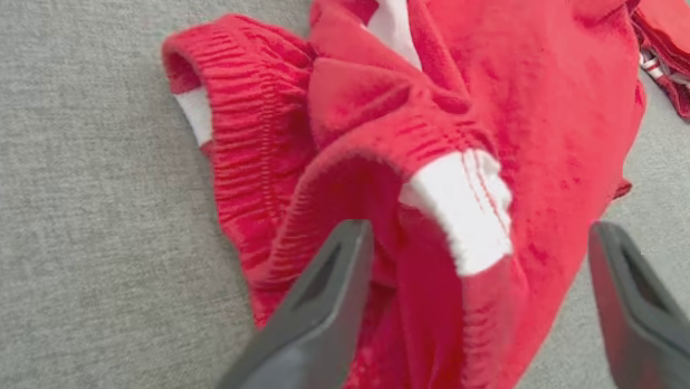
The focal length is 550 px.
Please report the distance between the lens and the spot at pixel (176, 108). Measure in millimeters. 183 millimeters
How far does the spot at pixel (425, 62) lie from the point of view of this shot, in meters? 0.167 meters
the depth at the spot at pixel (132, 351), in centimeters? 14.3 centimeters
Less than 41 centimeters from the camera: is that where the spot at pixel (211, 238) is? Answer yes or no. Yes
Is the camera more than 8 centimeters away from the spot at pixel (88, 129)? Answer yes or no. Yes
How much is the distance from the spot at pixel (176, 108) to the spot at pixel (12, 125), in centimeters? 4.2 centimeters
